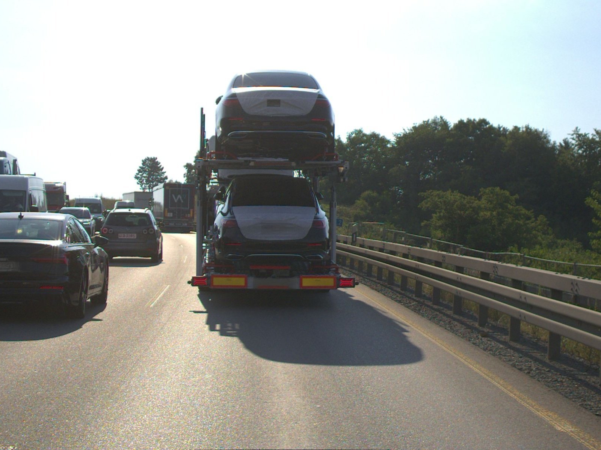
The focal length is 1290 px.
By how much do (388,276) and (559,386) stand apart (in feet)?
58.4

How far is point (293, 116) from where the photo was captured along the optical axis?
63.1ft

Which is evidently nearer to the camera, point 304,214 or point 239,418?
point 239,418

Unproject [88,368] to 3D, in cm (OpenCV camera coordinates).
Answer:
(-201, 136, 1218)

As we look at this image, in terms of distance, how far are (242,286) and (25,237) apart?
13.0 ft

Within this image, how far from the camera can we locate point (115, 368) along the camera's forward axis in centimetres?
1227

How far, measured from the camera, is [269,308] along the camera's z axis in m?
20.2

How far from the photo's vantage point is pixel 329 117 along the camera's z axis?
63.3 feet

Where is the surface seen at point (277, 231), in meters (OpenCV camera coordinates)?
(-0.34, 0.09, 19.33)

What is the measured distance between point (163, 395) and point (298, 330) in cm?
580

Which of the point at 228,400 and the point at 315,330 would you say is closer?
the point at 228,400

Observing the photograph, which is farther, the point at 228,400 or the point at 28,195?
the point at 28,195

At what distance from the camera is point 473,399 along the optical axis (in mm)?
10605

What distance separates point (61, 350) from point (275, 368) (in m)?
2.61

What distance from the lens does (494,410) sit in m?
10.00

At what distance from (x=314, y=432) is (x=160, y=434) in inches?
41.8

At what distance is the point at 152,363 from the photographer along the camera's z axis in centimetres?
1263

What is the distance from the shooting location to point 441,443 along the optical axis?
28.5 feet

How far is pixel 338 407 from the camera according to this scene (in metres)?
10.0

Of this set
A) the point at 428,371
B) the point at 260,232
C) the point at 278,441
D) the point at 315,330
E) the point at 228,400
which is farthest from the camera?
the point at 260,232

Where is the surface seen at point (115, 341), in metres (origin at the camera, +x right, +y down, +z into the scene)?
(-2.11, 1.32, 14.70)

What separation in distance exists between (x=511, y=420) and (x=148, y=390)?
124 inches

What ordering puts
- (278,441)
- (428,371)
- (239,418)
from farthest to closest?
(428,371) → (239,418) → (278,441)
